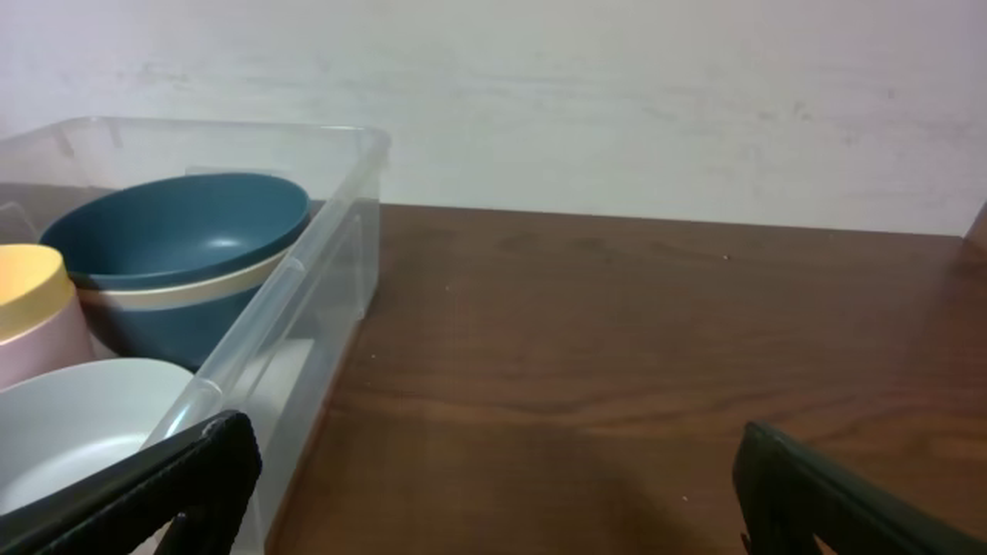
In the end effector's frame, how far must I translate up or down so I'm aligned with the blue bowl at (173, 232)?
Down: 0.061 meters
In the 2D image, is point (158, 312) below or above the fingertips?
Above
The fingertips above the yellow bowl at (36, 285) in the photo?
No
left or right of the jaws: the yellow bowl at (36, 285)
Left
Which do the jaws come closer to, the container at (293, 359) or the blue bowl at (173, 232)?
The container
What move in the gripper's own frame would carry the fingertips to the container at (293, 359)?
Left: 0.097 meters, down: 0.069 meters, forward: 0.134 meters
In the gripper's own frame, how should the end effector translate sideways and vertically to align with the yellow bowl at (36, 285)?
Left: 0.221 meters, down: 0.033 meters
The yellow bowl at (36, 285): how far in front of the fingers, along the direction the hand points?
0.143 meters
